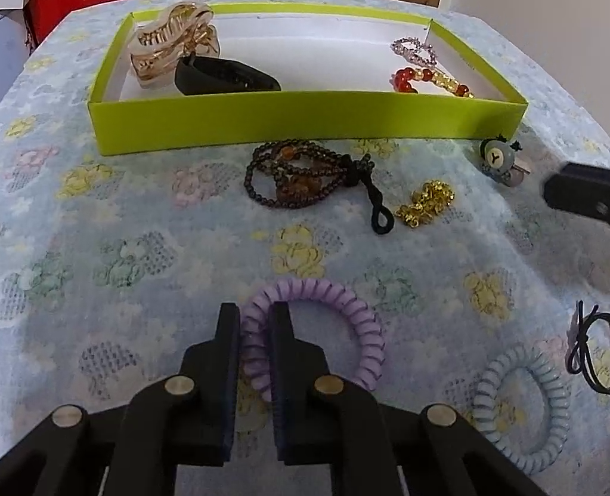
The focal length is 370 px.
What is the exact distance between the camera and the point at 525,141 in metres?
0.237

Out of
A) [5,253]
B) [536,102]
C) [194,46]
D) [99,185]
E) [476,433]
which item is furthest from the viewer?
[536,102]

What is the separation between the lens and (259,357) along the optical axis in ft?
0.390

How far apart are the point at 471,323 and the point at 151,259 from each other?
0.446 ft

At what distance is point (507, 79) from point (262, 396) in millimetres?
373

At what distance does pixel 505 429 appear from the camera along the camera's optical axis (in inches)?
4.56

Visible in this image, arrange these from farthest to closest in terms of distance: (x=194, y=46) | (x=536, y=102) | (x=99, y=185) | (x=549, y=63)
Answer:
1. (x=549, y=63)
2. (x=536, y=102)
3. (x=194, y=46)
4. (x=99, y=185)

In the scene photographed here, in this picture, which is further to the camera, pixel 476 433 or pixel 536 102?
pixel 536 102

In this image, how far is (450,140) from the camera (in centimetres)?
21.8

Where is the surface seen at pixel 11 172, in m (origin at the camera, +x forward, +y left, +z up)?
(0.154, 0.163, 0.040)

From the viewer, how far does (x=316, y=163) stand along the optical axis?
0.586ft

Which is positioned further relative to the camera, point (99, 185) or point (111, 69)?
point (111, 69)

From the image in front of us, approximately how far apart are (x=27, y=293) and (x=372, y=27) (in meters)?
0.328

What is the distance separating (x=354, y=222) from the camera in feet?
0.544

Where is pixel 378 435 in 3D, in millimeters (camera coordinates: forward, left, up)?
(68, -16, -38)

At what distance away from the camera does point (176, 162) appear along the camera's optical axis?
0.569 ft

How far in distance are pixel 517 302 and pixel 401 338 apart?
6.6 cm

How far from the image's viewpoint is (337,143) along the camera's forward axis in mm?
198

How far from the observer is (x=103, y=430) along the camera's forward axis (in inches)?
2.52

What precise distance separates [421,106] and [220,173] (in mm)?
119

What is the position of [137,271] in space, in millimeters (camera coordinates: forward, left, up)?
(135, 66, -10)

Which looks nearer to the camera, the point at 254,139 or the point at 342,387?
the point at 342,387

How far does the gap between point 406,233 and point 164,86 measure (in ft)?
0.577
